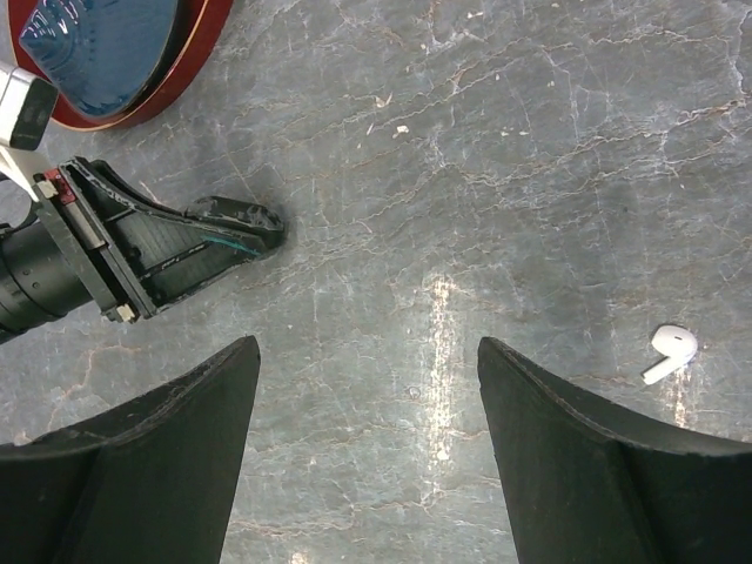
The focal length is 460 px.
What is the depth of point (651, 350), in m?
0.228
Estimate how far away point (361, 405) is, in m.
0.305
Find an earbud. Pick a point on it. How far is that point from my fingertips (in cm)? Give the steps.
Where the fingertips would meet: pixel (367, 347), depth ≈ 14.9 cm
Earbud: pixel (672, 341), depth ≈ 21.5 cm
Forward = object depth - fingertip depth = 21.5 - 14.9 = 6.6 cm
Right of the fingertips ≈ 14.3 cm
Down from the fingertips ≈ 0.7 cm
Distance = √(forward² + right² + down²) = √(6.6² + 14.3² + 0.7²) = 15.8 cm
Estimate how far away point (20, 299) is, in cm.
26.1
